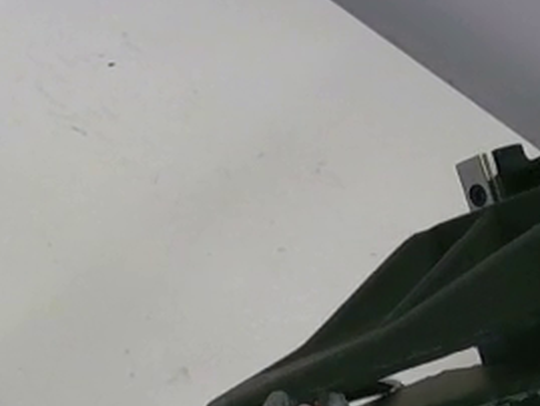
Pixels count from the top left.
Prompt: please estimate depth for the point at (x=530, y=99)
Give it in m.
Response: 0.78 m.

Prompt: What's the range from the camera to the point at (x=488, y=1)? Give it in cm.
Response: 75 cm.

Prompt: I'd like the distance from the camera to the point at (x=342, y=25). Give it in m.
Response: 0.76 m.

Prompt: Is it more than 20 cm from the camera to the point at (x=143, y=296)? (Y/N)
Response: Y.

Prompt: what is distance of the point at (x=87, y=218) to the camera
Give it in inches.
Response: 22 in.

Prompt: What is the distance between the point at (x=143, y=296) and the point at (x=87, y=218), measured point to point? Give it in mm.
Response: 72 mm.

